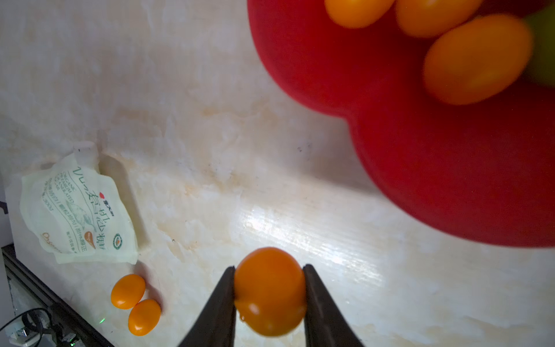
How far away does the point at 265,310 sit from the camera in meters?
0.07

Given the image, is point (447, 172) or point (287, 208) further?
point (287, 208)

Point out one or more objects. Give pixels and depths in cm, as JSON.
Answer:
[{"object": "flat white pouch", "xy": [78, 210], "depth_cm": 26.2}]

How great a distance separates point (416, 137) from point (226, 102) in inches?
5.04

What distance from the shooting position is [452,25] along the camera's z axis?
83 millimetres

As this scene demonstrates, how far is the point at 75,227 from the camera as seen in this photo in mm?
271

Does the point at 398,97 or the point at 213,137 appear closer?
the point at 398,97

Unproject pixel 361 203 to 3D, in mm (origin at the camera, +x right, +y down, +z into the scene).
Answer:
(61, 24, 131)

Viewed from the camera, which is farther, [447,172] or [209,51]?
[209,51]

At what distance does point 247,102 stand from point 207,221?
11.1 cm

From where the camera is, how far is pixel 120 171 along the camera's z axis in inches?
8.87

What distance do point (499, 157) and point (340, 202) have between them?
0.08m

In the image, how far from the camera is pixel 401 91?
9.3 cm

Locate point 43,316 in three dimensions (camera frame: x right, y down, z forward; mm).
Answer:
(-416, 260, 356)

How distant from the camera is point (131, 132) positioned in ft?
0.68

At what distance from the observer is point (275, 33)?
89 millimetres

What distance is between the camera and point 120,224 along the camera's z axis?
0.737 ft

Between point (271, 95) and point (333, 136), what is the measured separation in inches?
2.04
